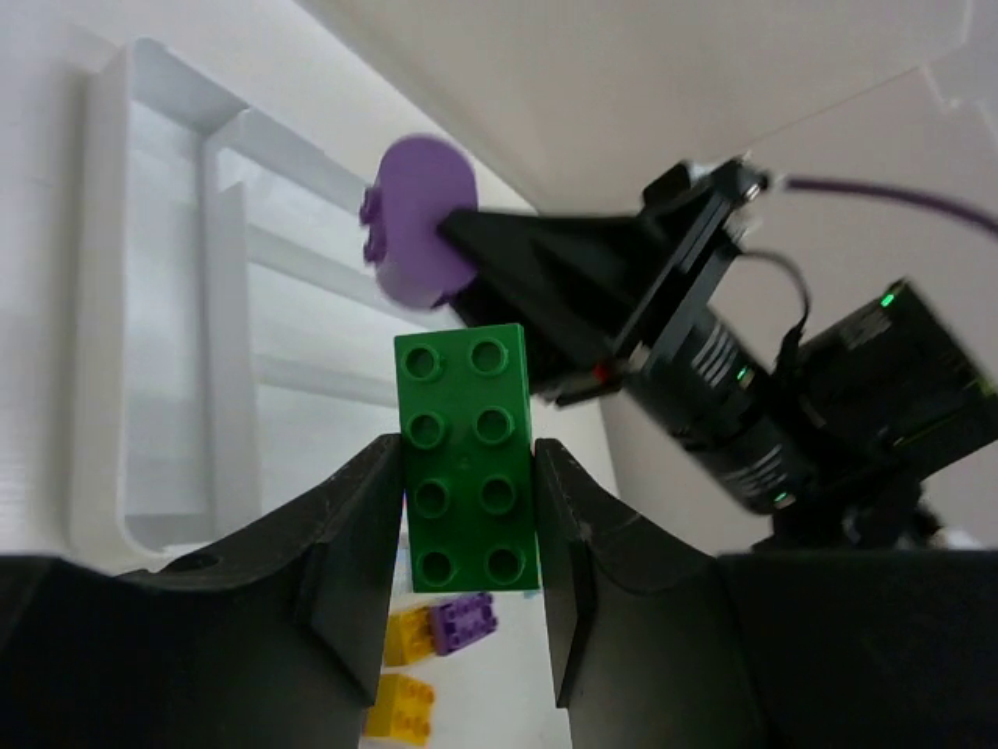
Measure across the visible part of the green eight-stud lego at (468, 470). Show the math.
True size ≈ 6.2 cm
Endpoints: (458, 329), (477, 591)
Apparent size = √((477 - 458)² + (591 - 329)²) = 263 px
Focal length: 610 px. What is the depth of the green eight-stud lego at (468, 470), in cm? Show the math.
Depth = focal length × true size / apparent size = 610 × 6.2 / 263 = 14.4 cm
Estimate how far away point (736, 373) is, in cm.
26.8
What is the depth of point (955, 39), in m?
0.73
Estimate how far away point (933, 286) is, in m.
0.72
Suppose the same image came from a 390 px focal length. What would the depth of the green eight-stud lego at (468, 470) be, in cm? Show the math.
Depth = focal length × true size / apparent size = 390 × 6.2 / 263 = 9.2 cm
